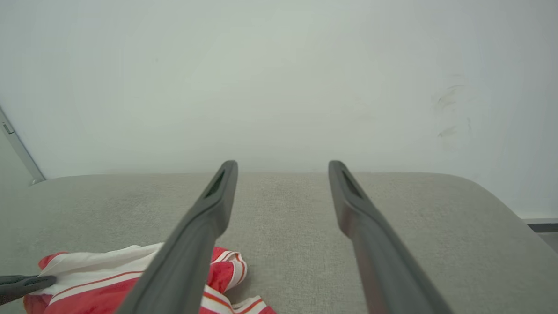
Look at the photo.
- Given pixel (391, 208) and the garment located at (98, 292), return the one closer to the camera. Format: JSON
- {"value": "garment located at (98, 292)"}
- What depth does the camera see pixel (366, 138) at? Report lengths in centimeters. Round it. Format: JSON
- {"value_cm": 64}
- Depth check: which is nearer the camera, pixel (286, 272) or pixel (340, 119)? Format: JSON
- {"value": "pixel (286, 272)"}
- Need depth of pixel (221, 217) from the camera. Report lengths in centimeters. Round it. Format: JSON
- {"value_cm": 9}
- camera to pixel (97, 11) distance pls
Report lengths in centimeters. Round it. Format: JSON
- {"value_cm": 56}
